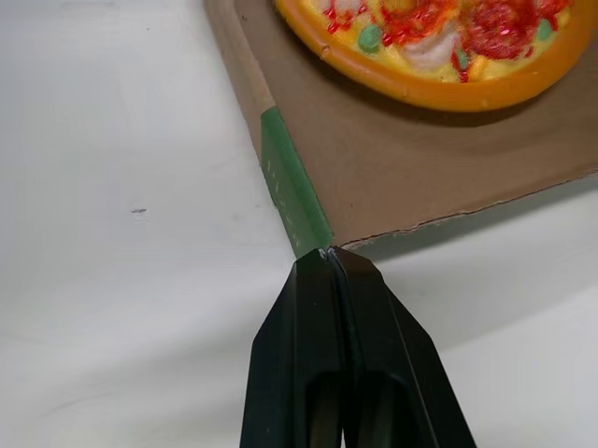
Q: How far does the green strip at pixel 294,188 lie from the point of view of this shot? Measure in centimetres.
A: 12.1 centimetres
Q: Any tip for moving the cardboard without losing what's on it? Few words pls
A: Keep it level, move slowly
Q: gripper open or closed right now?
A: Closed
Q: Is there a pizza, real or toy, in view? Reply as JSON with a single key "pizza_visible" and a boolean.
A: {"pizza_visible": true}
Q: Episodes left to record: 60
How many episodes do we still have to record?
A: There are 60 episodes left to record.
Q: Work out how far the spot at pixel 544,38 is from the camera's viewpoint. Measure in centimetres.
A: 17.1 centimetres
